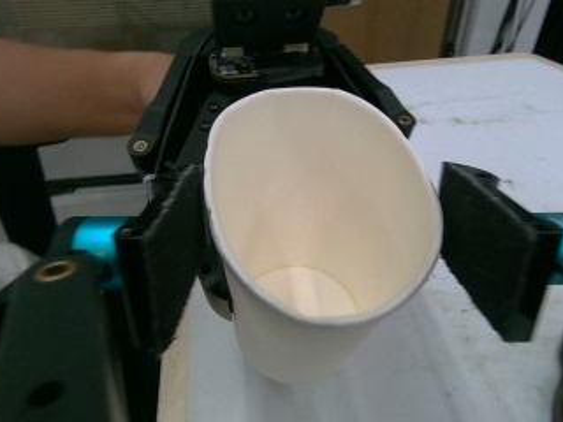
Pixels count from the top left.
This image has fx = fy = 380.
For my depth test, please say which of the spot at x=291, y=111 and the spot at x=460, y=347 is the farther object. The more distant is the spot at x=460, y=347.
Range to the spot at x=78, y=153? It's roughly 1.960 m from the lens.
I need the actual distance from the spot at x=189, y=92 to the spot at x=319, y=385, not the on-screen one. 0.145 m or so.
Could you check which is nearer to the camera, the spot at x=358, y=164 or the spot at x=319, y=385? The closer one is the spot at x=358, y=164.
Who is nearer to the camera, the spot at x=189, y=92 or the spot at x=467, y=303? The closer one is the spot at x=189, y=92.
